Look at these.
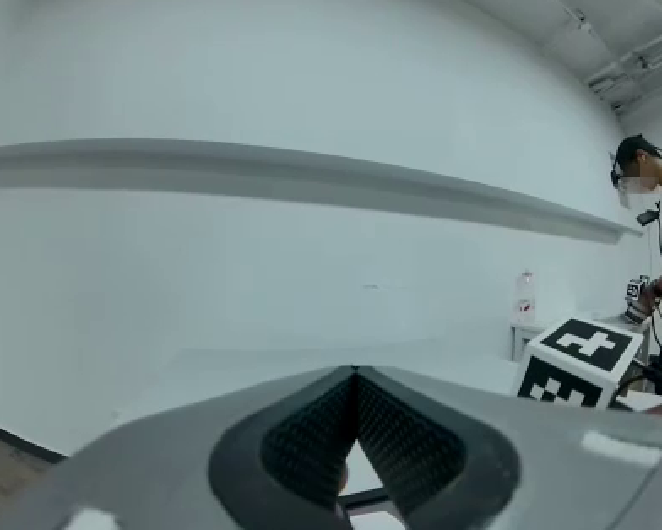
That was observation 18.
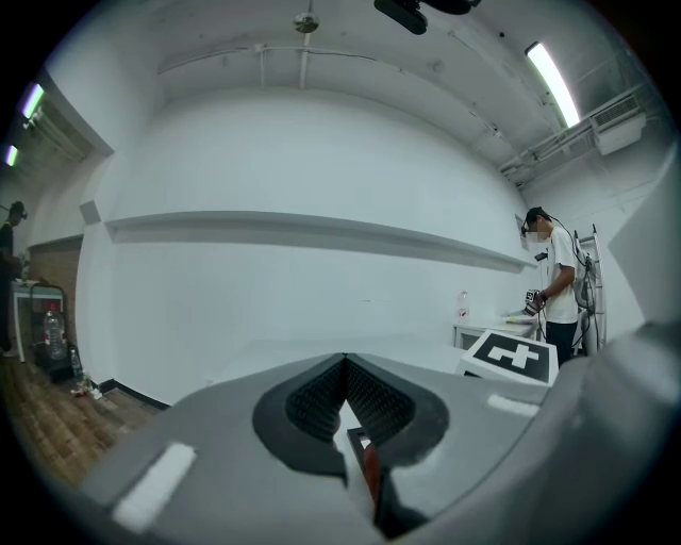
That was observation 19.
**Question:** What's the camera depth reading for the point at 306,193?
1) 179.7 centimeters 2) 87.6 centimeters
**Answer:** 2

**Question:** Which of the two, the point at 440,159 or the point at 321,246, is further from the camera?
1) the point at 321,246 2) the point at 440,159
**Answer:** 2

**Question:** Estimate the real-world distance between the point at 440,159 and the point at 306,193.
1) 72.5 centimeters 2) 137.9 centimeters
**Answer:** 2

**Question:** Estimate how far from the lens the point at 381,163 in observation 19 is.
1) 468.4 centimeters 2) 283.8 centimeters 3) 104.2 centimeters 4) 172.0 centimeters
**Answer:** 3

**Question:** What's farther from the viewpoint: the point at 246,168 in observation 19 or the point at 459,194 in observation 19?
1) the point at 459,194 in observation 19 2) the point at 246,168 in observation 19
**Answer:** 1

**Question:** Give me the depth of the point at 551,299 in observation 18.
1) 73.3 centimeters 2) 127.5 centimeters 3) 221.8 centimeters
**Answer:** 2

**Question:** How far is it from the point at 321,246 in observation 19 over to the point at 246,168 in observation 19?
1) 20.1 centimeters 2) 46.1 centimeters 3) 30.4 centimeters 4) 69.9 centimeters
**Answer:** 4

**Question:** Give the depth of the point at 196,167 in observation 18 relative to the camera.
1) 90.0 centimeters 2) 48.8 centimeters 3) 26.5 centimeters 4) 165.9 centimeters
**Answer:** 1

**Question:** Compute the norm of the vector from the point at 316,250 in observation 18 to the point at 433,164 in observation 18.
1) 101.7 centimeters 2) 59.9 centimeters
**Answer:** 2

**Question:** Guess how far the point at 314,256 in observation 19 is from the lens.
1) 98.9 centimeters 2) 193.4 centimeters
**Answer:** 1

